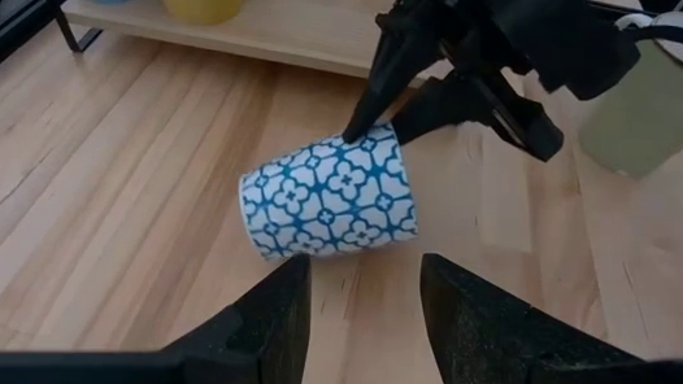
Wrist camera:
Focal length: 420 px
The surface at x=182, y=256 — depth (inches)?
11.9 in.
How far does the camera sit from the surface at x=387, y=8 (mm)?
467 mm.
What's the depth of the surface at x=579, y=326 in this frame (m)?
0.305 m.
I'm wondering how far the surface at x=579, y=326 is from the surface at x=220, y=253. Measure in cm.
26.9 cm.
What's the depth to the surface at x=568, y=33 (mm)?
183 mm.
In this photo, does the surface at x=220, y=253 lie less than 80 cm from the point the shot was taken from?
Yep.
